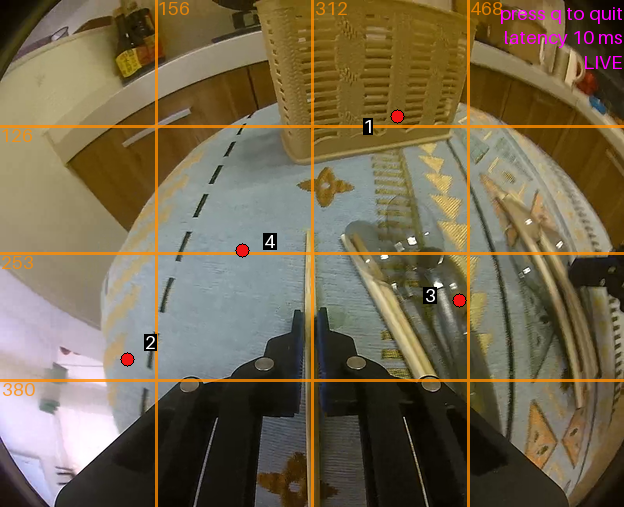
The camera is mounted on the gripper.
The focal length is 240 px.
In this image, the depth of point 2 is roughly 12 centimeters.
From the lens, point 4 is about 16 centimeters away.
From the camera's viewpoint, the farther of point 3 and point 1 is point 1.
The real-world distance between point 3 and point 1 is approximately 16 centimeters.
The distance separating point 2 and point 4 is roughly 12 centimeters.
